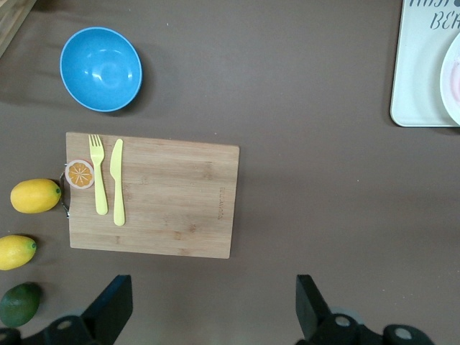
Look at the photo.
Question: What's the minimum gripper opening that fits around the orange seen at (79, 170)? Answer in a sentence.
Answer: The width of the orange seen at (79, 170) is 0.056 meters.

